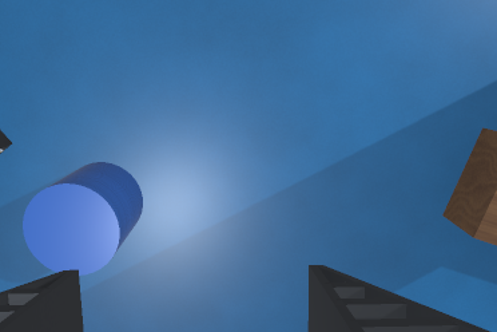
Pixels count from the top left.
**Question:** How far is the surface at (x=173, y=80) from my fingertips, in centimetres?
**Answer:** 9.2 cm

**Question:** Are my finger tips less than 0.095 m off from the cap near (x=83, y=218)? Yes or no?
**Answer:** Yes

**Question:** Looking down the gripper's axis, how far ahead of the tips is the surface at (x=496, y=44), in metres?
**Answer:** 0.068 m

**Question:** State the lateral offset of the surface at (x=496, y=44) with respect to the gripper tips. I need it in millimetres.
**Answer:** Right: 115 mm

